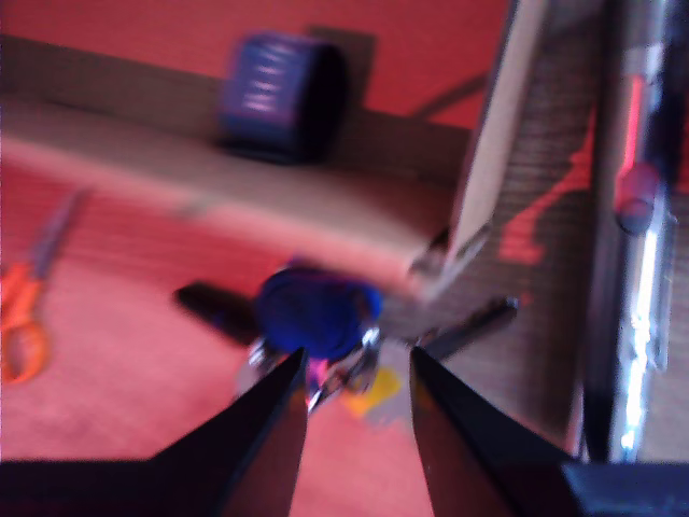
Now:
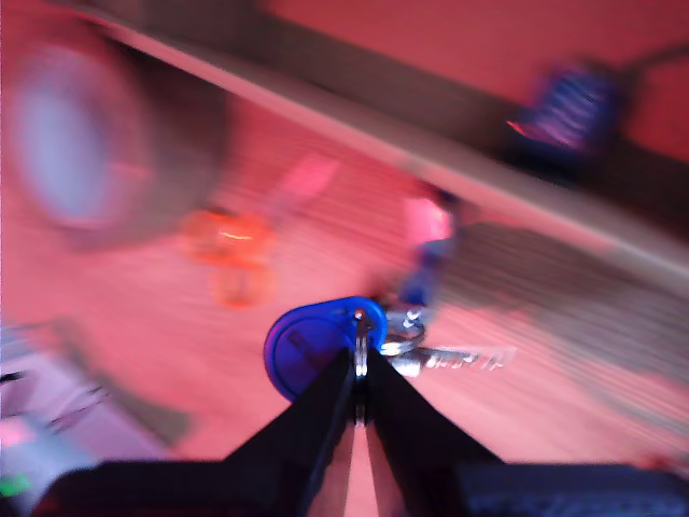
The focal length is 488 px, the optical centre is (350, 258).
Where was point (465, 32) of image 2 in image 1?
[183, 11]
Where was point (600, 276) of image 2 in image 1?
hidden
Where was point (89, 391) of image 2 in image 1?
out of view
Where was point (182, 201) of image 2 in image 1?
out of view
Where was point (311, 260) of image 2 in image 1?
[77, 308]
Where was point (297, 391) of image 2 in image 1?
on the gripper
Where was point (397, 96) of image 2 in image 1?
[128, 95]
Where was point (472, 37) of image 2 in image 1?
[191, 16]
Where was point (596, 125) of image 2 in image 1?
[301, 89]
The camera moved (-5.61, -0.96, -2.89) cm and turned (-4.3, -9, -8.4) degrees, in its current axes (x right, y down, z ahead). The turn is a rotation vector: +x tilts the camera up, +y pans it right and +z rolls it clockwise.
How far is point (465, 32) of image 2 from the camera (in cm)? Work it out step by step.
In image 1: (183, 11)
Lens distortion: small
Corrected for the turn = (183, 11) rotated by (4.3, 9, 8.4) degrees = (300, -44)
Disparity in x = 300 − 465 = -165 px
Pixels from centre = 300 − 350 = -50 px
Depth = (focal length × move right − pixels from centre × move ahead) ÷ disparity = (488 × (-5.61) − (-50) × (-2.89)) ÷ (-165) = (-2737.68 − 144.5) ÷ (-165) = -2882.18 ÷ (-165) = 17.5 cm
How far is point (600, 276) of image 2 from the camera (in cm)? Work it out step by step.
In image 1: hidden, so can't triangulate
Depth by eye ≈ 16.9 cm
